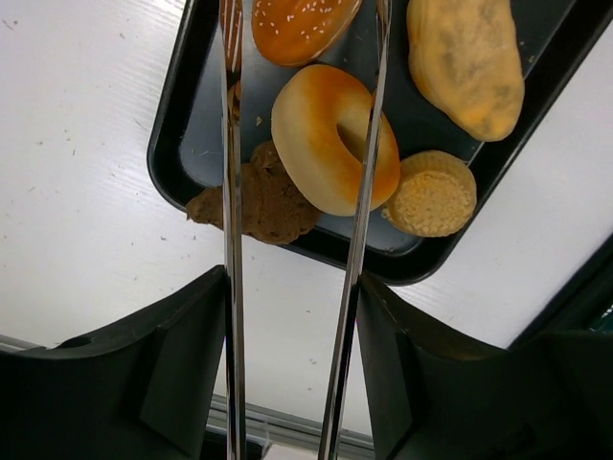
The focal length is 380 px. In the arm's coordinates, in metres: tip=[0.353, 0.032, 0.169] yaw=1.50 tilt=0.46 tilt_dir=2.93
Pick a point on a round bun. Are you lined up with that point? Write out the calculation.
Round bun: at (294, 31)
Where the gripper would land: (287, 193)
Offset right in the picture ~ 0.005 m
Offset up in the picture ~ 0.094 m
Picture right, in the arm's axes = (cos(yaw), sin(yaw)) = (cos(1.50), sin(1.50)) = (0.071, 0.997)
Picture up, in the arm's axes = (-sin(yaw), cos(yaw)) = (-0.997, 0.071)
Move = offset right * picture right + offset up * picture up = 0.005 * (0.071, 0.997) + 0.094 * (-0.997, 0.071) = (-0.093, 0.012) m
Goal = tip + move = (0.353, 0.032) + (-0.093, 0.012) = (0.260, 0.044) m
Distance to move = sqrt((-0.093)**2 + 0.012**2) = 0.094 m
Lined up (within 0.02 m)? 0.094 >= 0.02, so no
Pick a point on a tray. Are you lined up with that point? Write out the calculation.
Tray: at (558, 31)
Where the gripper would land: (287, 193)
Offset right in the picture ~ 0.184 m
Offset up in the picture ~ 0.098 m
Picture right, in the arm's axes = (cos(yaw), sin(yaw)) = (cos(1.50), sin(1.50)) = (0.071, 0.997)
Picture up, in the arm's axes = (-sin(yaw), cos(yaw)) = (-0.997, 0.071)
Move = offset right * picture right + offset up * picture up = 0.184 * (0.071, 0.997) + 0.098 * (-0.997, 0.071) = (-0.085, 0.190) m
Goal = tip + move = (0.353, 0.032) + (-0.085, 0.190) = (0.268, 0.222) m
Distance to move = sqrt((-0.085)**2 + 0.190**2) = 0.208 m
Lined up (within 0.02 m)? 0.208 >= 0.02, so no
